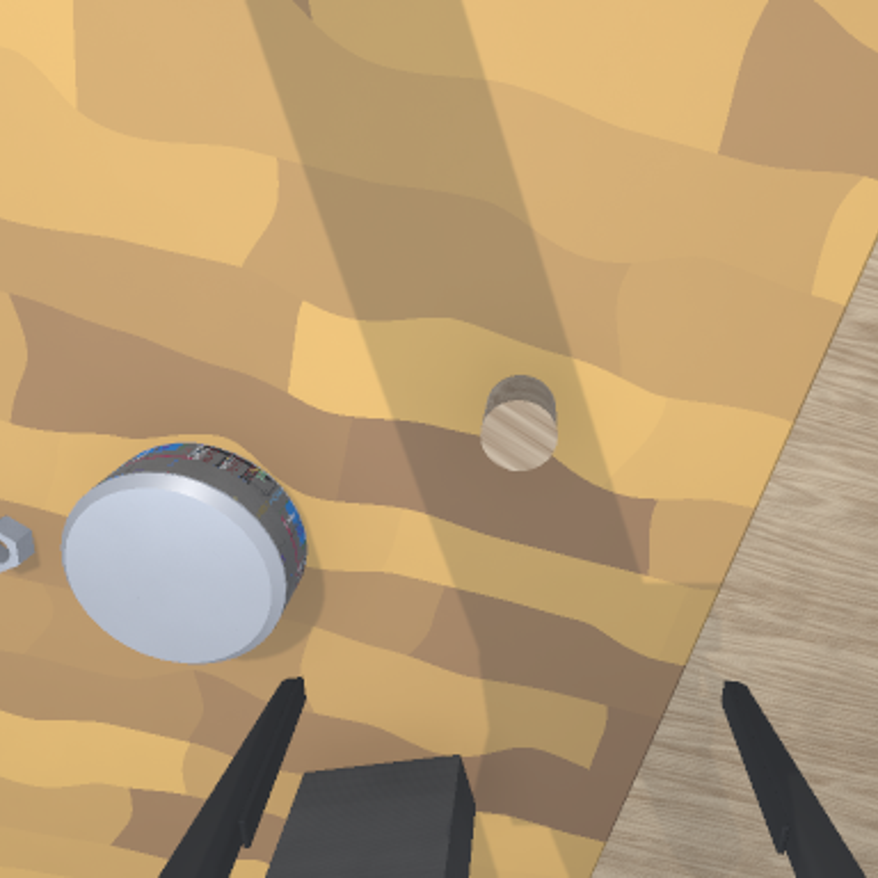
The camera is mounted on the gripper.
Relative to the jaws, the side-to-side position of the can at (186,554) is 12 cm left.
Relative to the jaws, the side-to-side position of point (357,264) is 6 cm left.
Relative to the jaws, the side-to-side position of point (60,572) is 20 cm left.
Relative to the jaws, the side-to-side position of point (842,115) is 10 cm right.
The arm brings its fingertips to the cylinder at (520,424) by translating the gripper 0 cm right, 1 cm up and 11 cm forward.
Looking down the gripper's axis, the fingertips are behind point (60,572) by 15 cm.
